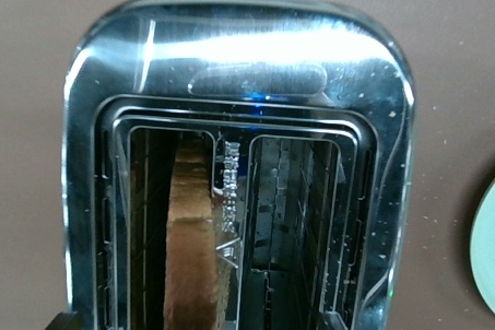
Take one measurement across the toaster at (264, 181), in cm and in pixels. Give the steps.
True size ≈ 14.7 cm
Opposite edges: (62, 181), (408, 181)
Size in the image = 408 − 62 = 346 px
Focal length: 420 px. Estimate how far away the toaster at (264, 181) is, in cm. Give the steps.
Distance from the camera = focal length × true size ÷ size in the image = 420 × 14.7 ÷ 346 = 17.8 cm
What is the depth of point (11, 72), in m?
0.362
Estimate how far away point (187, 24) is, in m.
0.165
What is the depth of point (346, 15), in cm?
16.4
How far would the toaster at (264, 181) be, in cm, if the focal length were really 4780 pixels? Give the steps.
Distance from the camera = focal length × true size ÷ size in the image = 4780 × 14.7 ÷ 346 = 203.1 cm
